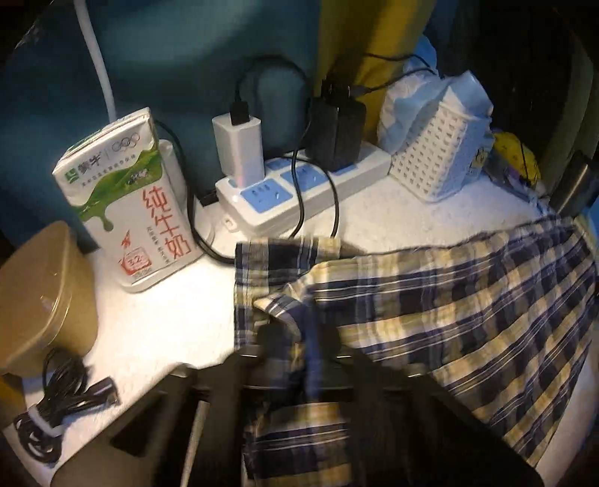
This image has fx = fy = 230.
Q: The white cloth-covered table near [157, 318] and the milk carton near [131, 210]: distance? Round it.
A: Approximately 3 inches
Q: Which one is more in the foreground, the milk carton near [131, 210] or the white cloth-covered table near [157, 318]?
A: The milk carton
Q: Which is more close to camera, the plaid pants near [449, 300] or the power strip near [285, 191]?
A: The plaid pants
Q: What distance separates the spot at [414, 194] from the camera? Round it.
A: Approximately 9 inches
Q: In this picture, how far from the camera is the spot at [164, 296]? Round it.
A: Approximately 6 inches
